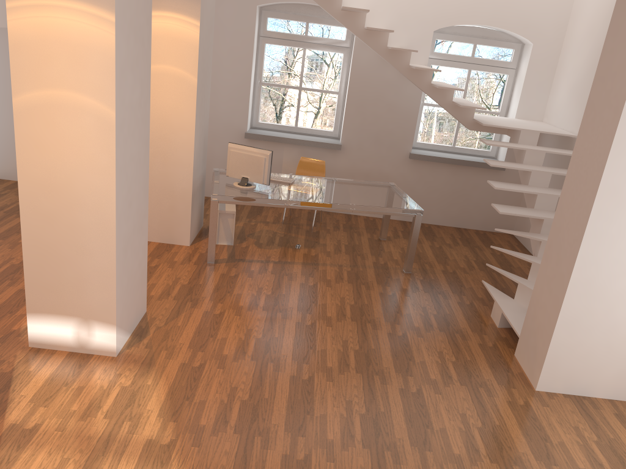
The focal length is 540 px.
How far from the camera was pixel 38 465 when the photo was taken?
291 centimetres

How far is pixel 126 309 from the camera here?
4017 mm

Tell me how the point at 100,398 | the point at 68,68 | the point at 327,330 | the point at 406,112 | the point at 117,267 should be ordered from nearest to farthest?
1. the point at 68,68
2. the point at 100,398
3. the point at 117,267
4. the point at 327,330
5. the point at 406,112

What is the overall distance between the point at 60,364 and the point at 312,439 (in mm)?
1825

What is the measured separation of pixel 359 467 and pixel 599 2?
5849 millimetres

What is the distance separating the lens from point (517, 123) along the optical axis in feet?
22.1

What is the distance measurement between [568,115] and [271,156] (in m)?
3.73

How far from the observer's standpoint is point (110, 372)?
3.74 metres

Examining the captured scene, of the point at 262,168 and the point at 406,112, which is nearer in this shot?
the point at 262,168

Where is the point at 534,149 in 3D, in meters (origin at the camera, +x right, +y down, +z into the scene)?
(2.48, -0.95, 6.06)

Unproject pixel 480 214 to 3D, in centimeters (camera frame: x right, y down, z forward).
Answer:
(242, -29, 781)

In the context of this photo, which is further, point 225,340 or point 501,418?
point 225,340

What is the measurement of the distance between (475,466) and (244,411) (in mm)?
1475

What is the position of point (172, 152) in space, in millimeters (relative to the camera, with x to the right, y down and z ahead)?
(-1465, -859, 5661)

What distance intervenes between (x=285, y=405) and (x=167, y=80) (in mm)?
3462

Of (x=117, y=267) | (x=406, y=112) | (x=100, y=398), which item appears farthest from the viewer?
(x=406, y=112)

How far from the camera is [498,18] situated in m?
6.92

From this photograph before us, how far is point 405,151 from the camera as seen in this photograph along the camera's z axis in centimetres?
753

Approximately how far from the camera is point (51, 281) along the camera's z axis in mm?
3723

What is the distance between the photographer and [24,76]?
3261 mm

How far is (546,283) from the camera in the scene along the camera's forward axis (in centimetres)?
421

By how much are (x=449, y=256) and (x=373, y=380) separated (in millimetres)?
3062

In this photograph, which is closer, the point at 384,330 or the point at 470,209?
the point at 384,330
